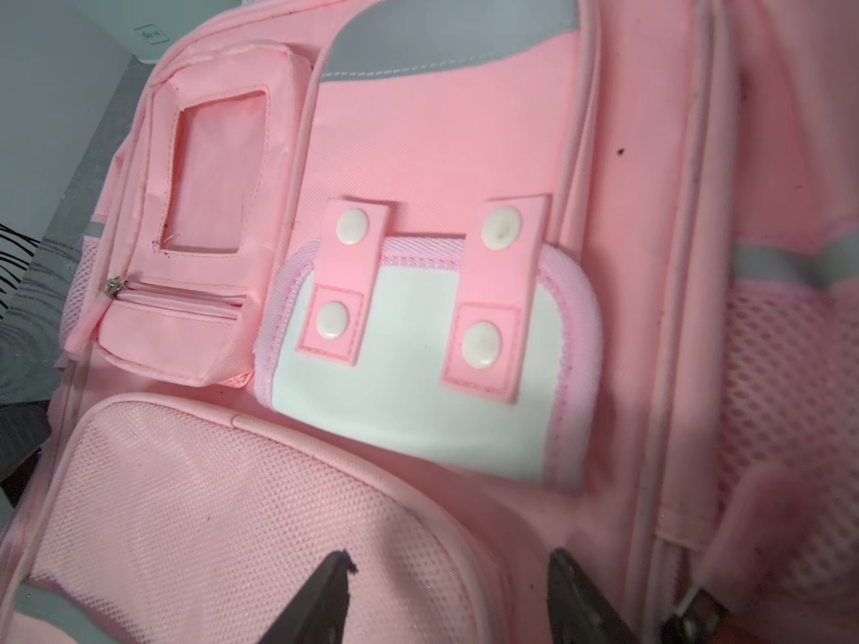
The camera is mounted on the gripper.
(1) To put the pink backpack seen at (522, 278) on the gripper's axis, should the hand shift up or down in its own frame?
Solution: up
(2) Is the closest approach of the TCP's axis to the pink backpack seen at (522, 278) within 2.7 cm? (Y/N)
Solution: N
